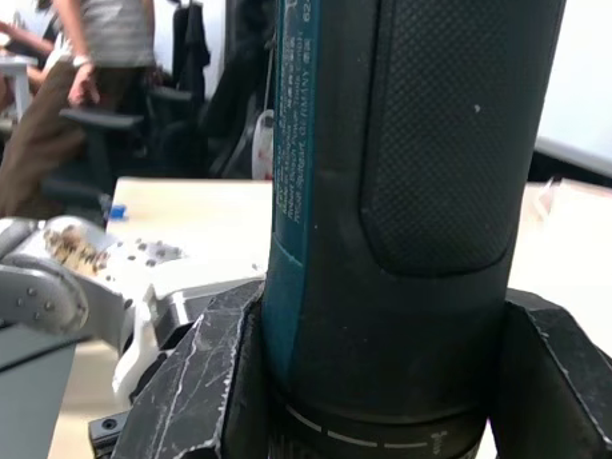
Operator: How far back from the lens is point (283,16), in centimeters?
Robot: 6.2 cm
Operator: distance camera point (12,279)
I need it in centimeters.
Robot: 29.4 cm
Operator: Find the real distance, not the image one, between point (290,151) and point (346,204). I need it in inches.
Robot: 0.4 in
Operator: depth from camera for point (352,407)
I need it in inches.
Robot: 2.9 in
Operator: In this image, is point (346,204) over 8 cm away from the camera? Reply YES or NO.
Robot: NO
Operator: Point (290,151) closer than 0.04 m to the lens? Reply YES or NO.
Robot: NO
